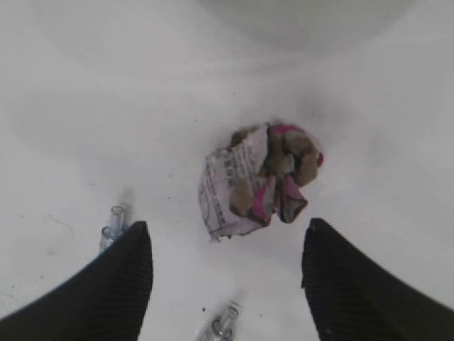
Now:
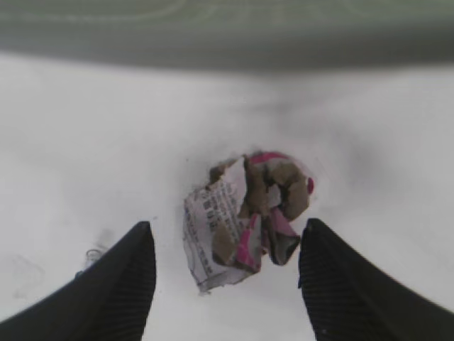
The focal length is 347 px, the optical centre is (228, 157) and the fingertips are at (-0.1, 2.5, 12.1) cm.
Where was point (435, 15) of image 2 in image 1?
out of view
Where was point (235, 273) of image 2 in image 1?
[247, 224]
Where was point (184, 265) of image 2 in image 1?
[198, 215]
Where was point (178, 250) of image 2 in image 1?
[193, 203]
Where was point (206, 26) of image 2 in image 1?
out of view
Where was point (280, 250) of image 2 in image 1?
[289, 209]
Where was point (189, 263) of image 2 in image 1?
[203, 214]
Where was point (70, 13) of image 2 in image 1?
out of view
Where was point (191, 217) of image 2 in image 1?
[211, 173]
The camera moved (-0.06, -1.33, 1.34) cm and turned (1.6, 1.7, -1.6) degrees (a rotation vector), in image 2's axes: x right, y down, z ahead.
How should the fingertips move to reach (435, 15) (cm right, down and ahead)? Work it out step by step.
In image 1: out of view, so can't triangulate
Depth ≈ 10.9 cm
Right of the camera = (x - centre x) · depth / focal length = (435 - 228) · 10.9 / 347 = 6.5 cm
Down from the camera = (y - centre y) · depth / focal length = (15 - 157) · 10.9 / 347 = -4.5 cm
Offset = (right, down, depth) - fingertips = (6.5, -4.5, 10.9) - (-0.1, 2.5, 12.1) = (6.6, -7.0, -1.2) cm
Would the fingertips close on that exact spot? no
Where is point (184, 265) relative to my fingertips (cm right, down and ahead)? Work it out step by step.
In image 1: (198, 215)
Lens distortion: small
With the camera's turn undone = (198, 215) rotated by (-1.6, -1.7, 1.6) degrees = (186, 224)
Disparity in y = 224 - 265 = -41 px
Pixels from centre = 224 - 157 = 67 px
Depth = (focal length · move down - pixels from centre · move ahead) / disparity = (347 · (-1.33) - 67 · 1.34) / (-41) = (-461.51 - 89.78) / (-41) = -551.29 / (-41) = 13.4 cm
Right of the camera = (x - centre x) · depth / focal length = (184 - 228) · 13.4 / 347 = -1.7 cm
Down from the camera = (y - centre y) · depth / focal length = (265 - 157) · 13.4 / 347 = 4.2 cm
Offset = (right, down, depth) - fingertips = (-1.7, 4.2, 13.4) - (-0.1, 2.5, 12.1) = (-1.6, 1.7, 1.3) cm
Would the fingertips close on that exact spot? no
